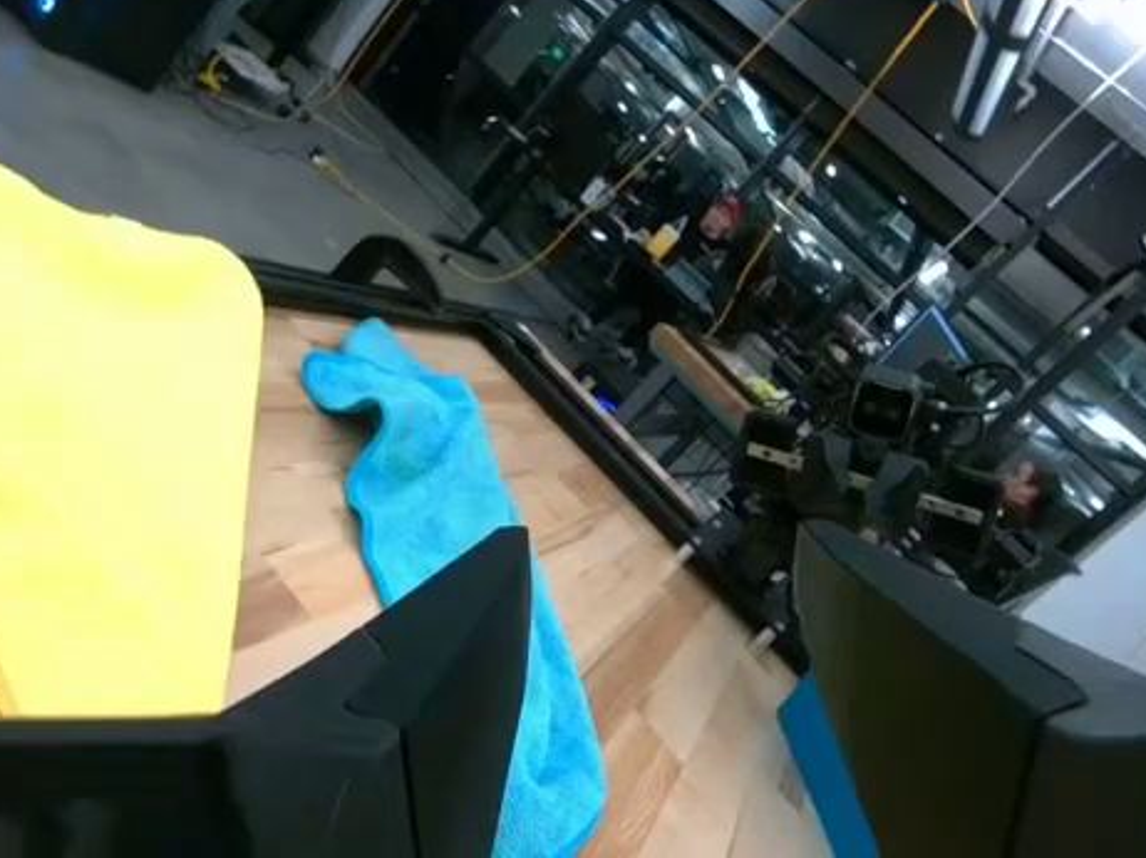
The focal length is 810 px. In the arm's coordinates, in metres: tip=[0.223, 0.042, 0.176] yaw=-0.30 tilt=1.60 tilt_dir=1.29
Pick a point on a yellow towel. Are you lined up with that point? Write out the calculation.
Yellow towel: pixel (50, 326)
Where the gripper would land if lowered straight down: below the image
Offset right in the image ≈ -0.169 m
Offset up in the image ≈ 0.249 m
Image right, in the arm's axes = (cos(yaw), sin(yaw)) = (cos(-0.30), sin(-0.30)) = (0.955, -0.296)
Image up, in the arm's axes = (-sin(yaw), cos(yaw)) = (0.296, 0.955)
Move = offset right × image right + offset up × image up = -0.169 × (0.955, -0.296) + 0.249 × (0.296, 0.955) = (-0.088, 0.288) m
Target = tip + move = (0.223, 0.042) + (-0.088, 0.288) = (0.135, 0.330) m
Length of the move = √((-0.088)² + 0.288²) = 0.301 m
Lined up (within 0.02 m)? 0.301 ≥ 0.02, so no
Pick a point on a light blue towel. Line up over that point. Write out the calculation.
Light blue towel: pixel (425, 489)
Where the gripper would land if lowered straight down: below the image
Offset right in the image ≈ 0.016 m
Offset up in the image ≈ 0.348 m
Image right, in the arm's axes = (cos(yaw), sin(yaw)) = (cos(-0.30), sin(-0.30)) = (0.955, -0.296)
Image up, in the arm's axes = (-sin(yaw), cos(yaw)) = (0.296, 0.955)
Move = offset right × image right + offset up × image up = 0.016 × (0.955, -0.296) + 0.348 × (0.296, 0.955) = (0.118, 0.328) m
Target = tip + move = (0.223, 0.042) + (0.118, 0.328) = (0.341, 0.370) m
Length of the move = √(0.118² + 0.328²) = 0.349 m
Lined up to begin with (within 0.02 m)? 0.349 ≥ 0.02, so no
